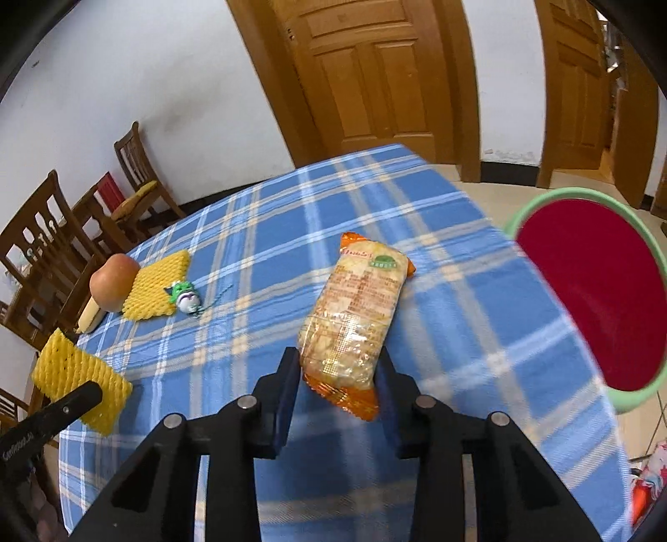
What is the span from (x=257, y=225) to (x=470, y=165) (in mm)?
1214

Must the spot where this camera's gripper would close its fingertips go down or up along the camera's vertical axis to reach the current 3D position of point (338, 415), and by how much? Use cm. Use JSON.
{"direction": "down", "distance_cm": 2.9}

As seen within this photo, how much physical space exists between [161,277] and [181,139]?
155.9 centimetres

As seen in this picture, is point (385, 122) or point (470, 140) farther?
point (385, 122)

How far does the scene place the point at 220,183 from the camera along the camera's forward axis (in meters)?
1.47

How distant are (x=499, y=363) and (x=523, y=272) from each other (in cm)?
7.2

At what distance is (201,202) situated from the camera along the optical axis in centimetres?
164.3

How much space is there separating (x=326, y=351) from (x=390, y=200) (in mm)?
173

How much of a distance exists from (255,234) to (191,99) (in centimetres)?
144.8

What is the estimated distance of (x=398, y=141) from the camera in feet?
4.04

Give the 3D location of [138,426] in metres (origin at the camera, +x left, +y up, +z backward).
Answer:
(0.159, -0.111, -0.140)

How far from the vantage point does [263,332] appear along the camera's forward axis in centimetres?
16.9

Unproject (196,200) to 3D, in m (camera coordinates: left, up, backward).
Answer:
(1.028, 0.667, -1.634)

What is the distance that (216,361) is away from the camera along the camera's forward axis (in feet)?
0.53

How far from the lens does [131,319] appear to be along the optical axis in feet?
0.68

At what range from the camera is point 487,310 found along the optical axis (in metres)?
0.14

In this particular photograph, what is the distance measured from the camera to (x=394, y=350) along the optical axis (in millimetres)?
137

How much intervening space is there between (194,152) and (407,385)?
176.2 cm

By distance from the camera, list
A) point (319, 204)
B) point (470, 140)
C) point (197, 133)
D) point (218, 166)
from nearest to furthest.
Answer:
point (319, 204) → point (470, 140) → point (197, 133) → point (218, 166)

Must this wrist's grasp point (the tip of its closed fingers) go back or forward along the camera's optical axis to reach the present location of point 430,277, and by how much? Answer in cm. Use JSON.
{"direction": "forward", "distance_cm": 3.2}

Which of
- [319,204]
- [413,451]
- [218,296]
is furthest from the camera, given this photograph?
[319,204]

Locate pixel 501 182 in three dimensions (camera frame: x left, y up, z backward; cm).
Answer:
(-87.0, 55.7, -103.8)

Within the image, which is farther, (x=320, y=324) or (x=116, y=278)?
(x=116, y=278)

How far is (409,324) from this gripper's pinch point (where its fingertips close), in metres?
0.05

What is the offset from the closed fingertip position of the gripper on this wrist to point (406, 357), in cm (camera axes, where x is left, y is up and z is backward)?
(-3.9, 0.0, -0.4)

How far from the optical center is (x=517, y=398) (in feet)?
0.32

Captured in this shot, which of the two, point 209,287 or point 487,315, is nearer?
point 487,315
